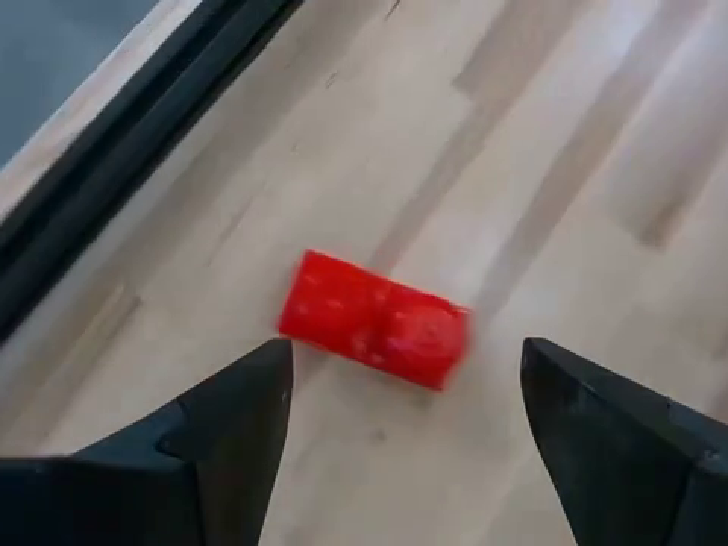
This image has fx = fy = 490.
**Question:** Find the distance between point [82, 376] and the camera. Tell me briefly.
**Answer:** In camera coordinates, point [82, 376] has a depth of 17.8 centimetres.

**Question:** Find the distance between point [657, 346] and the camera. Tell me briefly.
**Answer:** In camera coordinates, point [657, 346] has a depth of 19.8 centimetres.

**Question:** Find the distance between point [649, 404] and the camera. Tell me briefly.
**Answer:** In camera coordinates, point [649, 404] has a depth of 7.3 centimetres.

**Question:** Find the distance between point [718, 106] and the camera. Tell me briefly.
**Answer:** In camera coordinates, point [718, 106] has a depth of 21.5 centimetres.

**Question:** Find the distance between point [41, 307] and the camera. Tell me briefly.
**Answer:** In camera coordinates, point [41, 307] has a depth of 17.9 centimetres.

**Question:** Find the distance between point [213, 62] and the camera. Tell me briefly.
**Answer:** In camera coordinates, point [213, 62] has a depth of 18.8 centimetres.

